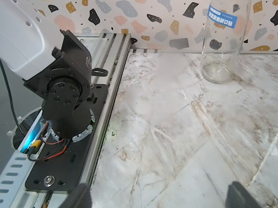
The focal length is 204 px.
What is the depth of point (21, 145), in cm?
33.1
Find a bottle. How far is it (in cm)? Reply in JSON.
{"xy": [219, 54], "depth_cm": 38.7}
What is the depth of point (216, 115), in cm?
37.3
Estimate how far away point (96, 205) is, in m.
0.268
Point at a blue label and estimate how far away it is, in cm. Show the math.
Pixel: (222, 16)
Edge pixels: (208, 11), (235, 23)
Span in pixels = sqrt((235 - 208)**2 + (23 - 11)**2) = 30 px
Real span ~ 5.2 cm
Depth = focal length * real span / span in pixels = 204 * 5.2 / 30 = 35.4 cm
